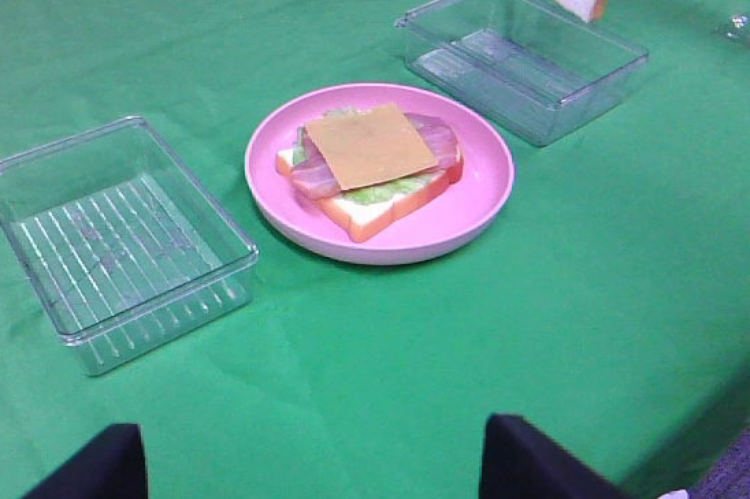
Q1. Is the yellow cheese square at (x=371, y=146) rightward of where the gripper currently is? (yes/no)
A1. Yes.

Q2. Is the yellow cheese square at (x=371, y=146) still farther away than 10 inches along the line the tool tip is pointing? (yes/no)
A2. Yes.

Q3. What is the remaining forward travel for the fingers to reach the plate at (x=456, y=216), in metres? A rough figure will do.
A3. It's 0.41 metres.

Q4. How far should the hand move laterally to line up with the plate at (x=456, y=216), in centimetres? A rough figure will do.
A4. Just about 12 centimetres to the right.

